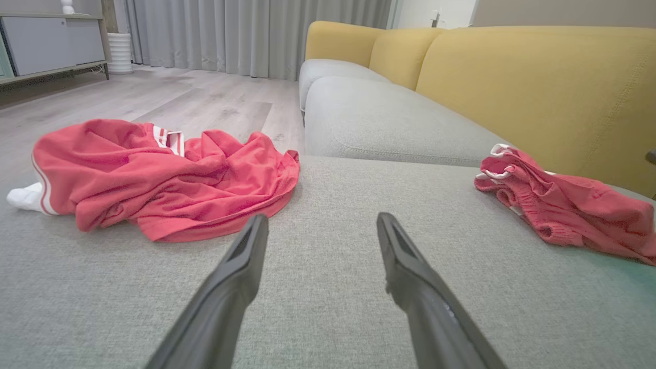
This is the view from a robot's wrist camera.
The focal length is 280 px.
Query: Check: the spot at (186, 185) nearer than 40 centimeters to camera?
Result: Yes
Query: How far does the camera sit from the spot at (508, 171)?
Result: 31.8 centimeters
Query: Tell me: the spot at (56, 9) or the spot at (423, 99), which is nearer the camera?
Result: The spot at (423, 99)
